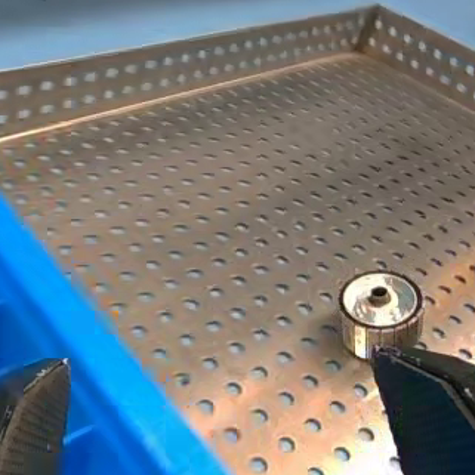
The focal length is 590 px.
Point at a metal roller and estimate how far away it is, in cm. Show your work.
Pixel: (381, 302)
Edge pixels: (340, 317), (423, 309)
Size in the image = sqrt((423 - 340)^2 + (317 - 309)^2) = 83 px
True size ≈ 3.6 cm
Depth = focal length * true size / size in the image = 590 * 3.6 / 83 = 25.6 cm
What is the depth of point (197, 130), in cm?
36.6
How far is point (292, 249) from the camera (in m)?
0.302
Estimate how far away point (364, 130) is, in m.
0.399
